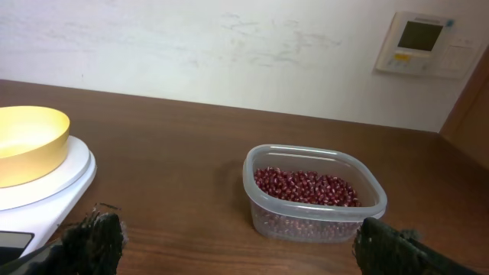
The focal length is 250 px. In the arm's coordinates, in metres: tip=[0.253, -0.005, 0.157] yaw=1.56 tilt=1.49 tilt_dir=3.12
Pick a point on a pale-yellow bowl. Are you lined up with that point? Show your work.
Pale-yellow bowl: at (34, 126)
Spot straight below the gripper: below the picture
Gap right in the picture ≈ -0.265 m
Gap up in the picture ≈ 0.220 m
Picture right, in the arm's axes = (cos(yaw), sin(yaw)) = (cos(1.56), sin(1.56)) = (0.011, 1.000)
Picture up, in the arm's axes = (-sin(yaw), cos(yaw)) = (-1.000, 0.011)
Move = gap right * picture right + gap up * picture up = -0.265 * (0.011, 1.000) + 0.220 * (-1.000, 0.011) = (-0.223, -0.263) m
Target = tip + move = (0.253, -0.005) + (-0.223, -0.263) = (0.030, -0.268) m
Length of the move = sqrt((-0.223)^2 + (-0.263)^2) = 0.345 m
Lined up (within 0.02 m)? 0.345 >= 0.02, so no
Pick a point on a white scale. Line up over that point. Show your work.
White scale: at (38, 202)
Spot straight below the gripper: below the picture
Gap right in the picture ≈ -0.207 m
Gap up in the picture ≈ 0.130 m
Picture right, in the arm's axes = (cos(yaw), sin(yaw)) = (cos(1.56), sin(1.56)) = (0.011, 1.000)
Picture up, in the arm's axes = (-sin(yaw), cos(yaw)) = (-1.000, 0.011)
Move = gap right * picture right + gap up * picture up = -0.207 * (0.011, 1.000) + 0.130 * (-1.000, 0.011) = (-0.132, -0.206) m
Target = tip + move = (0.253, -0.005) + (-0.132, -0.206) = (0.121, -0.211) m
Length of the move = sqrt((-0.132)^2 + (-0.206)^2) = 0.245 m
Lined up to begin with (within 0.02 m)? 0.245 >= 0.02, so no
